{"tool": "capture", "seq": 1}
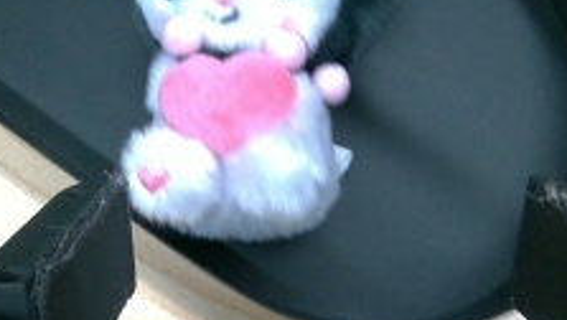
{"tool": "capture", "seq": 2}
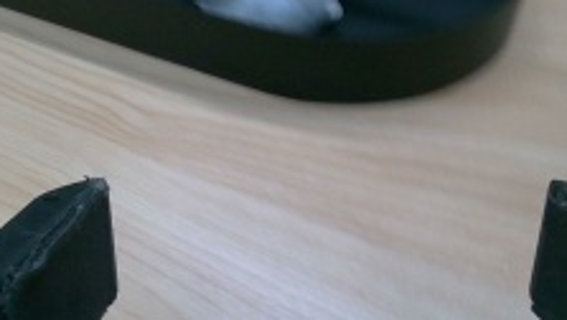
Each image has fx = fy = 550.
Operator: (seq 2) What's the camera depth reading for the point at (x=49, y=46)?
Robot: 0.235 m
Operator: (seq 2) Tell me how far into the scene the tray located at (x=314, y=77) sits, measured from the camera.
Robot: 0.197 m
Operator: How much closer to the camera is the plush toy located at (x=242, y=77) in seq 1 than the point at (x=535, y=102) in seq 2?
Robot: 0.076 m
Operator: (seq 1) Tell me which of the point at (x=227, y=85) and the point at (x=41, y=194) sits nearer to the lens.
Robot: the point at (x=227, y=85)
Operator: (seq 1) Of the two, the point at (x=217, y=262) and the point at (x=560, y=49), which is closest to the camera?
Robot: the point at (x=217, y=262)
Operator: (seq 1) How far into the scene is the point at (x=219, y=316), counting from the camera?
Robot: 0.165 m
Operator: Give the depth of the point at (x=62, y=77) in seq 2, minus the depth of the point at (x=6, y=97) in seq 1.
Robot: 0.044 m
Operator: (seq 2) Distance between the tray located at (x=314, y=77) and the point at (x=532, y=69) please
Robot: 0.090 m
